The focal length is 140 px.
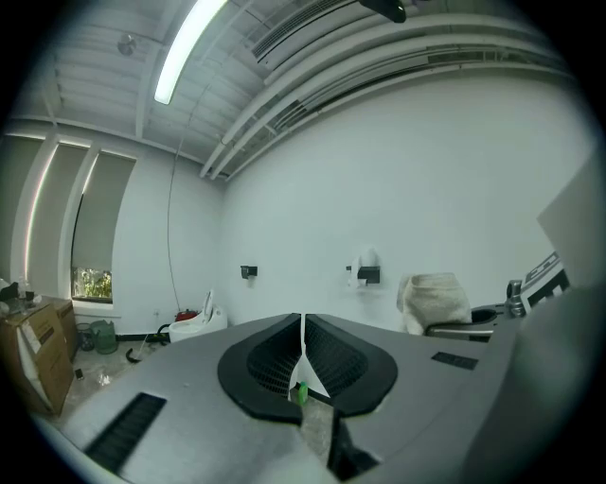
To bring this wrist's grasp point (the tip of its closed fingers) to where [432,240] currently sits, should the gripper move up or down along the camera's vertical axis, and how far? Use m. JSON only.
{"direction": "up", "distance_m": 0.054}

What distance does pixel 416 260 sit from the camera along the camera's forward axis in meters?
0.662

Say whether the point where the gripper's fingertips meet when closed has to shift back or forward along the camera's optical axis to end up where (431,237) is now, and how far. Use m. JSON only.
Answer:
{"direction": "forward", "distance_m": 0.514}

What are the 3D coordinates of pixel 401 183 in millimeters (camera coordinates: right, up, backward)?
(605, 351, -746)

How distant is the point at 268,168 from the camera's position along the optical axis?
1.635m

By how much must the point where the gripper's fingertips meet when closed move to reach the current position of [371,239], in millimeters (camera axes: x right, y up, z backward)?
(409, 59, -720)

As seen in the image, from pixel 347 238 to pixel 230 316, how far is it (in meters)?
1.903

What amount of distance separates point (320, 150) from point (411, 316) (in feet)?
4.500

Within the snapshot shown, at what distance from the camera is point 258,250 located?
59.10 inches

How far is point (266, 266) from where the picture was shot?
4.549 feet

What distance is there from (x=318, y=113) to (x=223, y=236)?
6.991 ft

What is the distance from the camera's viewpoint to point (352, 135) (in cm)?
98.9

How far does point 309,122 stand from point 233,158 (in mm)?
1550

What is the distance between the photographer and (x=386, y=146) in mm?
814

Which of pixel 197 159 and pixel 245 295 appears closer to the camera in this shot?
pixel 245 295

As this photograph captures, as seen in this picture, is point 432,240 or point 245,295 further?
point 245,295

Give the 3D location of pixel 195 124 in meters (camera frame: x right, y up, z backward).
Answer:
(-1.519, 1.642, -1.380)

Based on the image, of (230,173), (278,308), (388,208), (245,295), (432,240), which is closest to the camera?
(432,240)

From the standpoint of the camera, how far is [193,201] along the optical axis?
1.978 meters

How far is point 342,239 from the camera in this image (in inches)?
37.31

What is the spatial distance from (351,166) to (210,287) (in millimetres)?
2508

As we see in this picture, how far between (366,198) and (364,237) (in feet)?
0.851

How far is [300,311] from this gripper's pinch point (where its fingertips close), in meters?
1.084

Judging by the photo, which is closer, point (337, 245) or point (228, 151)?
point (337, 245)

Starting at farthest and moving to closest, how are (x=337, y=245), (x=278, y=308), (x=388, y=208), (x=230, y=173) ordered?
(x=230, y=173)
(x=278, y=308)
(x=337, y=245)
(x=388, y=208)

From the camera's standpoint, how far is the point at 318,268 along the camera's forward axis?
3.372 ft

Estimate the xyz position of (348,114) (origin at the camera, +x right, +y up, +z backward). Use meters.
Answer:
(0.416, 1.161, -1.030)
